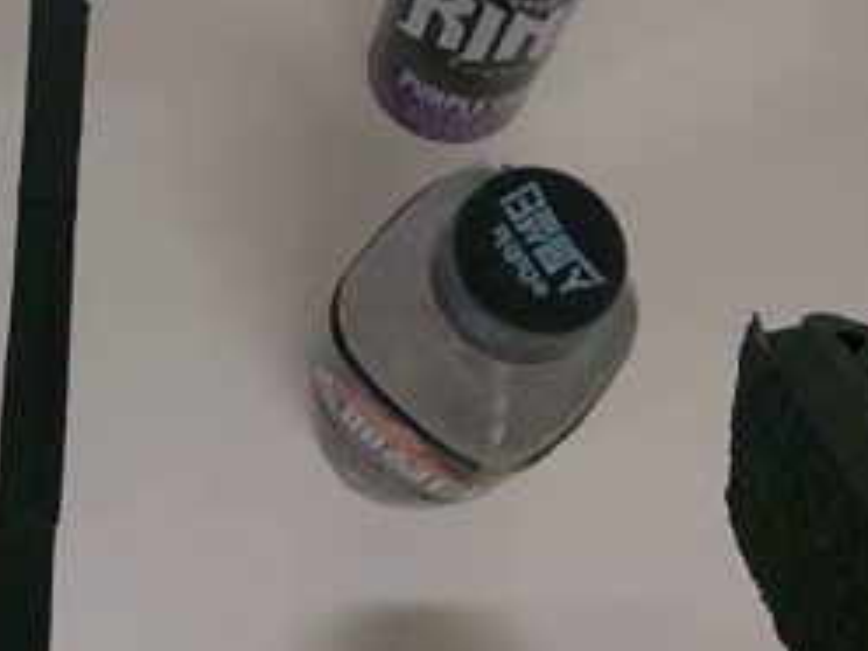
- grip width for the black cap (m): 0.04
